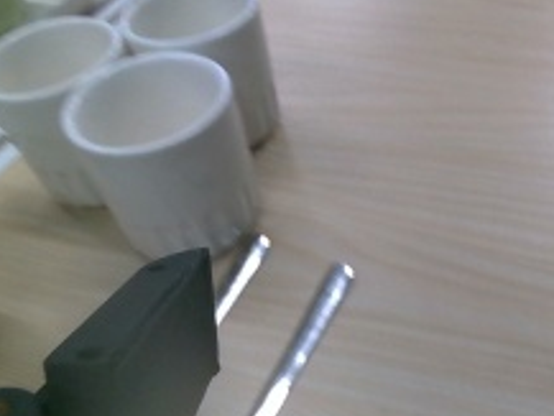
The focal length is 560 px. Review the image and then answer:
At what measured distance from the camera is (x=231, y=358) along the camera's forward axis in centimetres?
21.8

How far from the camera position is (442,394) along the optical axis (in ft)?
0.622

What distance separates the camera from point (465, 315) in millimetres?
209

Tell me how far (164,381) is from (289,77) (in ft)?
0.932

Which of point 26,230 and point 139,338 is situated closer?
point 139,338

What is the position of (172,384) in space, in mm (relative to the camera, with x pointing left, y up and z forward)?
(15, -25, 80)

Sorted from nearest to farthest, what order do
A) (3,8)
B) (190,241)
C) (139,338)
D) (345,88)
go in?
(139,338) → (190,241) → (345,88) → (3,8)

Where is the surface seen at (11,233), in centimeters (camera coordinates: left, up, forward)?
(12.6, -1.3, 29.0)

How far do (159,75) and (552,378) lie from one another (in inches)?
7.76

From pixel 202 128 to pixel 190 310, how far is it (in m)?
0.130

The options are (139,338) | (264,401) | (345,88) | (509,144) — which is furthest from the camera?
(345,88)

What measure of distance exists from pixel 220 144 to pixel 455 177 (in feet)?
0.380

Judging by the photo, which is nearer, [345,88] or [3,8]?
[345,88]

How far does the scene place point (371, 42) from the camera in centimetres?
35.5

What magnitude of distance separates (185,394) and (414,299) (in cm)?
15.2

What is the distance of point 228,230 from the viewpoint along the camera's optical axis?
24.5cm

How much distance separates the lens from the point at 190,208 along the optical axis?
22.5 cm

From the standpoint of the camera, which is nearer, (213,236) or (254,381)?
(254,381)

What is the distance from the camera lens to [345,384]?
0.200 metres

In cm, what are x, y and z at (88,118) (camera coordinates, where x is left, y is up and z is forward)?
(7.3, 3.5, 23.5)

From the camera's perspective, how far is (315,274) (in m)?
0.237

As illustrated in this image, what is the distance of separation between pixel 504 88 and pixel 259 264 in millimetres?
173

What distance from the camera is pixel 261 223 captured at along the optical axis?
0.865 feet
